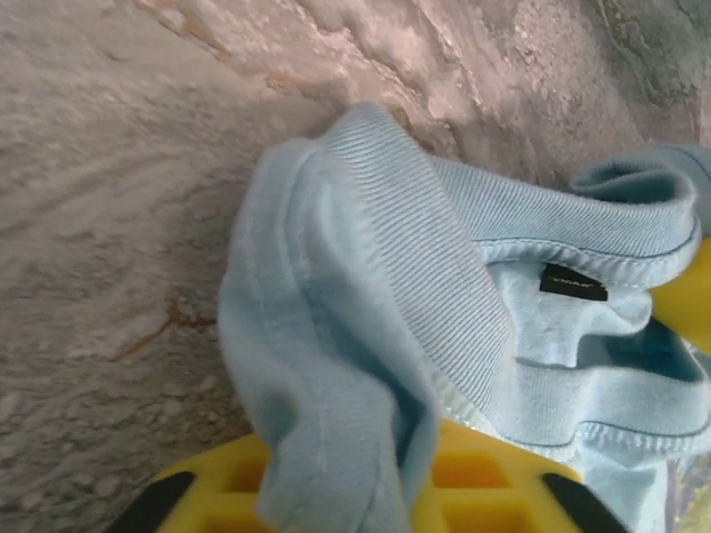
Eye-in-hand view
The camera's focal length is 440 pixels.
Query: How much extra depth does the surface at column 678, row 79 have over the surface at column 382, row 250? Measure in cm.
Result: 12.9 centimeters
Query: closer one? the surface at column 398, row 331 / the surface at column 353, row 88
Result: the surface at column 398, row 331
Query: Give the range difference of the surface at column 561, row 119 relative to the surface at column 666, row 399. Measure in cm.
Result: 2.2 centimeters
Query: Tell me if the surface at column 257, row 184 is beyond 3 centimeters from the camera. (Y/N)
Result: Y
Query: How far is the surface at column 398, row 331 located from the surface at column 561, row 119? Measure in cm.
Result: 11.3 centimeters
